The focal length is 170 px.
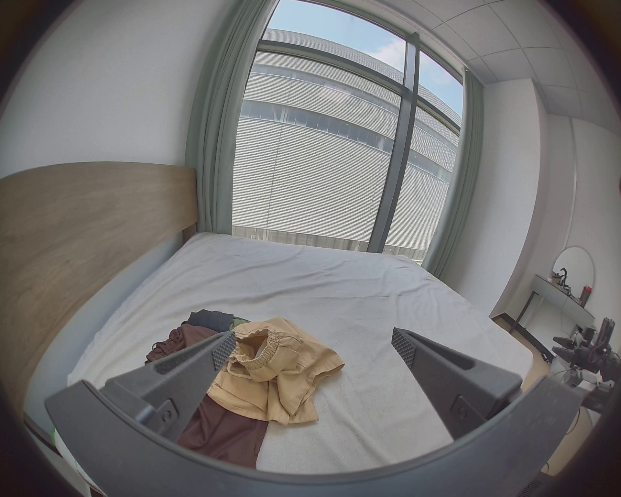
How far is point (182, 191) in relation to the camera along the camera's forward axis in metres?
0.860

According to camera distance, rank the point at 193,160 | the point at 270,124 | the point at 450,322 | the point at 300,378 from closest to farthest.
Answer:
the point at 300,378
the point at 450,322
the point at 193,160
the point at 270,124

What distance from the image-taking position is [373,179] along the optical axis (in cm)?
145.5

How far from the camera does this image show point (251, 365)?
0.278 m

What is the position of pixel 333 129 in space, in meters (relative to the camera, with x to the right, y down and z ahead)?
(0.199, -0.996, 1.212)

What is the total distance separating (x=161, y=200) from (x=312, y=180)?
1084 millimetres

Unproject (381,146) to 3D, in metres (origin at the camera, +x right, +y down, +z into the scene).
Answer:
(0.669, -0.957, 1.350)

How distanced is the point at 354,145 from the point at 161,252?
1610mm

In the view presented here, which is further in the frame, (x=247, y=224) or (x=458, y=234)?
(x=458, y=234)

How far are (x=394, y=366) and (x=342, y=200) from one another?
1312 mm

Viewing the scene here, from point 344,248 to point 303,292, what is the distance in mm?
995

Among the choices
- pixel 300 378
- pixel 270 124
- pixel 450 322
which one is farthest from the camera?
pixel 270 124

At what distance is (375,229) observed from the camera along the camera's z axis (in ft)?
5.277

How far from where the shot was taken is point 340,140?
4.129ft

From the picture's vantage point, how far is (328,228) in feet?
5.020

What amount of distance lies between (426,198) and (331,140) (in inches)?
45.13

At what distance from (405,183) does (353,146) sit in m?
0.610

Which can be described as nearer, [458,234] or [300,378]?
[300,378]

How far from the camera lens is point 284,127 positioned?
113.4cm

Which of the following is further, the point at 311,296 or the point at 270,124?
the point at 270,124

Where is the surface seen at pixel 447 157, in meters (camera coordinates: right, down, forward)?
(1.547, -1.027, 1.407)

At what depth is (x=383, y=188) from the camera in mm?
1510

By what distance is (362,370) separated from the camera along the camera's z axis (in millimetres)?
423
